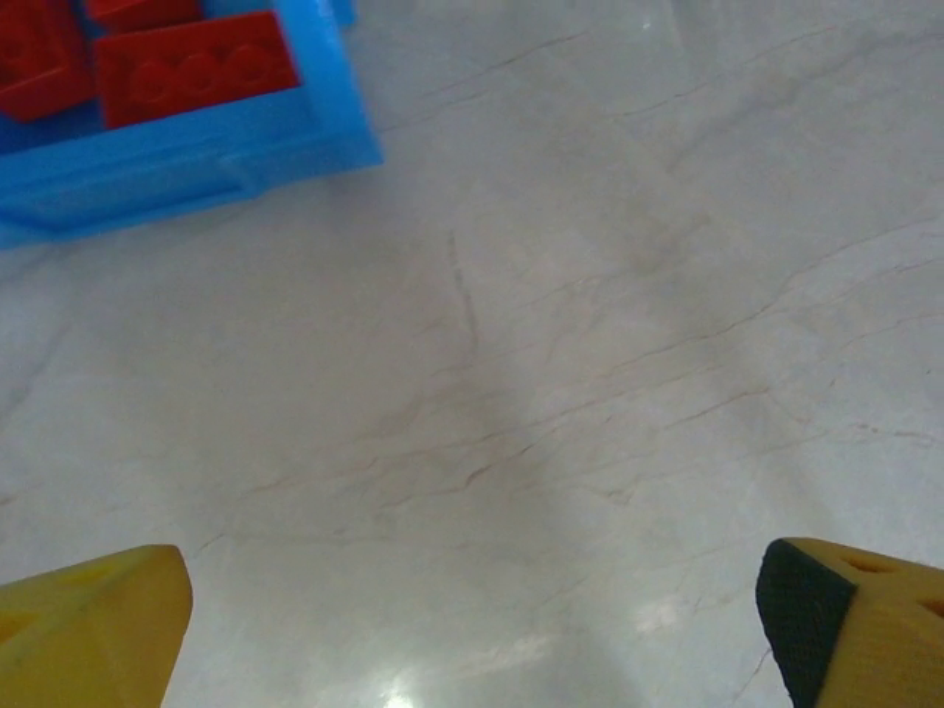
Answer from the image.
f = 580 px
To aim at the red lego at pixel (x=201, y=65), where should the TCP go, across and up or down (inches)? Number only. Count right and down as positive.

(-3.5, -2.9)

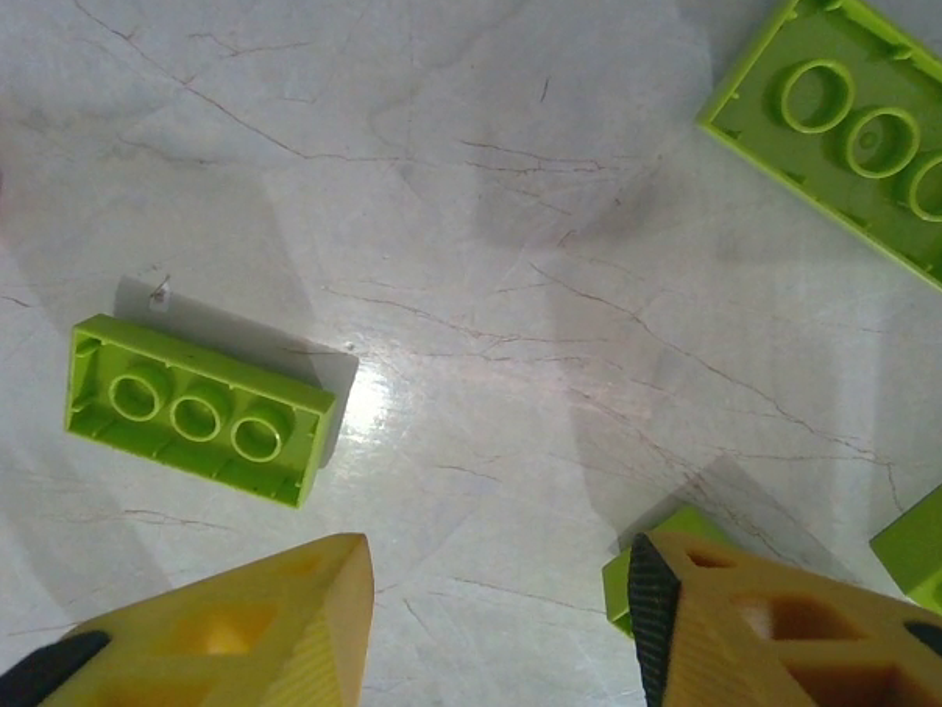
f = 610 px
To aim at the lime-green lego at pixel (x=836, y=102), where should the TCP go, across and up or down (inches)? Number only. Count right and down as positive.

(+2.6, -2.4)

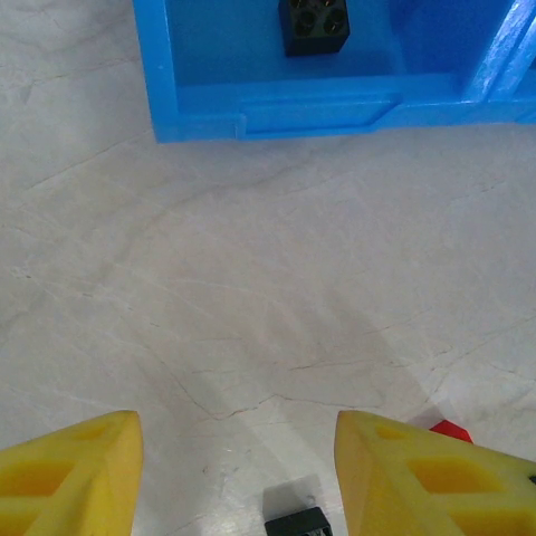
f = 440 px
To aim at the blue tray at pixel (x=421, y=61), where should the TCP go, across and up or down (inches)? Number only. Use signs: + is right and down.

(+3.9, -2.8)

